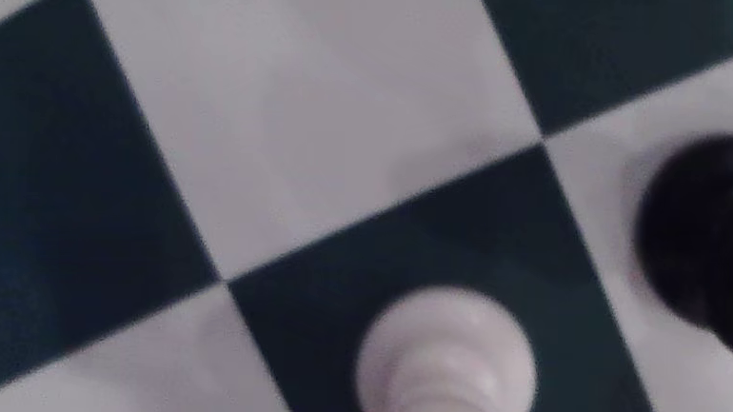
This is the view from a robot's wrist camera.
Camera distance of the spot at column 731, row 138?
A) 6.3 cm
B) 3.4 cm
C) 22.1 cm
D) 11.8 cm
D)
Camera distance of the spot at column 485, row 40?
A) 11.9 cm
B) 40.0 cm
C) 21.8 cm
A)
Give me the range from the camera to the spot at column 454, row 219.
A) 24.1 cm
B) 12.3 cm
B)
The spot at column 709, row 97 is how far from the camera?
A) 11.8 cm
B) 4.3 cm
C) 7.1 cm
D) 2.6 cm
A)
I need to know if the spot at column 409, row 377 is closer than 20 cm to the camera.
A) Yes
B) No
A)
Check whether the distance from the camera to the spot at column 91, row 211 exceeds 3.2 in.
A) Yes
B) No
A)
